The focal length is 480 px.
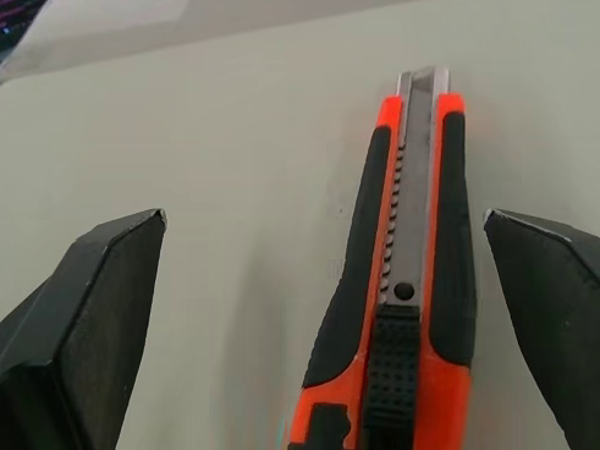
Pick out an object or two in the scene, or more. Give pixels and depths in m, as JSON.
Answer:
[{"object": "orange-and-black utility knife", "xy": [403, 297], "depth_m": 0.124}]

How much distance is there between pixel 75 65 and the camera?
273 mm

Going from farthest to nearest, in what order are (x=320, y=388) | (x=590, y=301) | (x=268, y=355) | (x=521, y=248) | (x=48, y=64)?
1. (x=48, y=64)
2. (x=268, y=355)
3. (x=320, y=388)
4. (x=521, y=248)
5. (x=590, y=301)

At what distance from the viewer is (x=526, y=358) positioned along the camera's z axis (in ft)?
0.291

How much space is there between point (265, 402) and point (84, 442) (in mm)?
70

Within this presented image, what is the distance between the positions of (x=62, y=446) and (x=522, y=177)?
0.145m

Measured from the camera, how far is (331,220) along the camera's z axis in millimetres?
163

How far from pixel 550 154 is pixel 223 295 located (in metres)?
0.116

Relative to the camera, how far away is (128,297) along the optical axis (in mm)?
81

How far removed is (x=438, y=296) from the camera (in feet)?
0.391

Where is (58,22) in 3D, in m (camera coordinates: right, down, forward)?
(-0.165, -0.138, 0.316)

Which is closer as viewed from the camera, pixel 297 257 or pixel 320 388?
pixel 320 388

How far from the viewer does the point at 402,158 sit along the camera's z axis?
0.151 metres

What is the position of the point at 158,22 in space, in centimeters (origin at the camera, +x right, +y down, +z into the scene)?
(-8.5, -12.1, 28.0)

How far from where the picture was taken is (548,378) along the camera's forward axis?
3.22 inches

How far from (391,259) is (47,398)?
90 mm

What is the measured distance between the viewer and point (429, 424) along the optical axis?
0.337 ft

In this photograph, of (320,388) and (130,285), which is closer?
(130,285)
